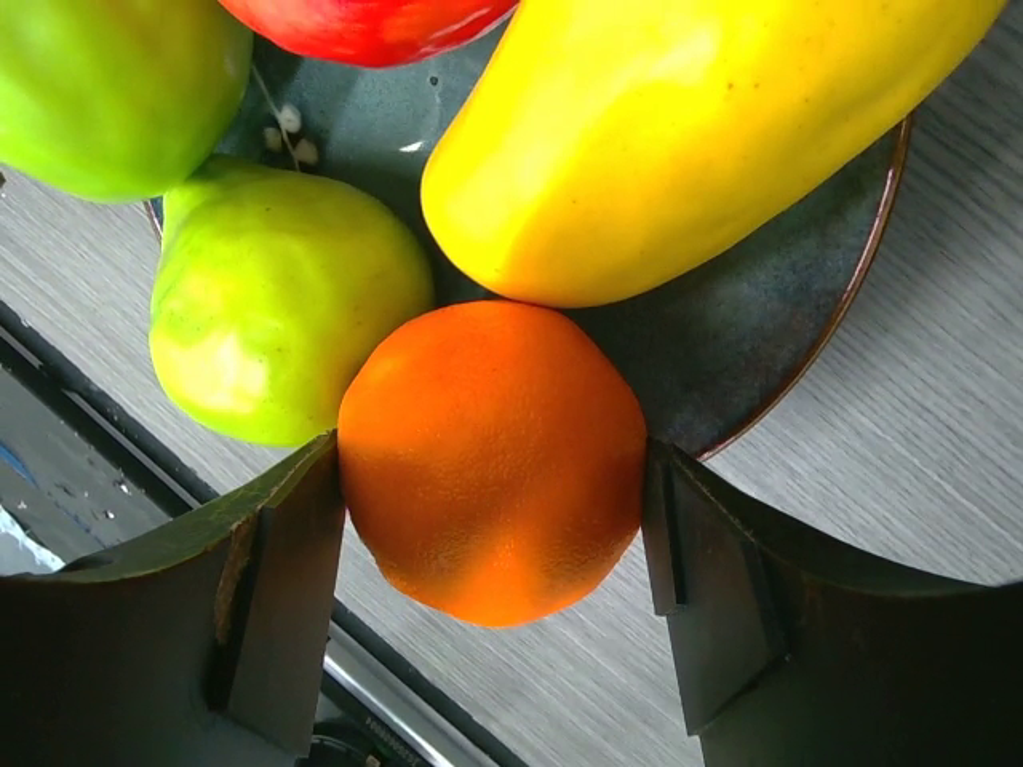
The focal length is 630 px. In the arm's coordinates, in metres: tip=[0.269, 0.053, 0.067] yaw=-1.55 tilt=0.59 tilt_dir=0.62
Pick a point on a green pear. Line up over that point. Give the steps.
Green pear: at (280, 328)
Spot straight below the gripper: (502, 458)
Gap right in the picture ≈ -0.048 m
Gap up in the picture ≈ 0.030 m
Picture right, in the arm's axes = (cos(yaw), sin(yaw)) = (cos(-1.55), sin(-1.55)) = (0.021, -1.000)
Picture up, in the arm's axes = (-sin(yaw), cos(yaw)) = (1.000, 0.021)
Move = gap right × picture right + gap up × picture up = -0.048 × (0.021, -1.000) + 0.030 × (1.000, 0.021) = (0.029, 0.049) m
Target = tip + move = (0.269, 0.053) + (0.029, 0.049) = (0.298, 0.102) m
Length of the move = √(0.029² + 0.049²) = 0.057 m
Already lined up (within 0.02 m)? 0.057 ≥ 0.02, so no
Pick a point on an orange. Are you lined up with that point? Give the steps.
Orange: at (493, 460)
Spot straight below the gripper: (502, 458)
Gap right in the picture ≈ 0.009 m
Gap up in the picture ≈ 0.015 m
Picture right, in the arm's axes = (cos(yaw), sin(yaw)) = (cos(-1.55), sin(-1.55)) = (0.021, -1.000)
Picture up, in the arm's axes = (-sin(yaw), cos(yaw)) = (1.000, 0.021)
Move = gap right × picture right + gap up × picture up = 0.009 × (0.021, -1.000) + 0.015 × (1.000, 0.021) = (0.015, -0.009) m
Target = tip + move = (0.269, 0.053) + (0.015, -0.009) = (0.284, 0.044) m
Length of the move = √(0.015² + (-0.009)²) = 0.017 m
Lined up (within 0.02 m)? 0.017 < 0.02, so yes
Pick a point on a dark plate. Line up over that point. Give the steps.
Dark plate: at (784, 306)
Spot straight below the gripper: (502, 458)
Gap right in the picture ≈ 0.058 m
Gap up in the picture ≈ 0.035 m
Picture right, in the arm's axes = (cos(yaw), sin(yaw)) = (cos(-1.55), sin(-1.55)) = (0.021, -1.000)
Picture up, in the arm's axes = (-sin(yaw), cos(yaw)) = (1.000, 0.021)
Move = gap right × picture right + gap up × picture up = 0.058 × (0.021, -1.000) + 0.035 × (1.000, 0.021) = (0.036, -0.057) m
Target = tip + move = (0.269, 0.053) + (0.036, -0.057) = (0.305, -0.004) m
Length of the move = √(0.036² + (-0.057)²) = 0.067 m
Already lined up (within 0.02 m)? 0.067 ≥ 0.02, so no
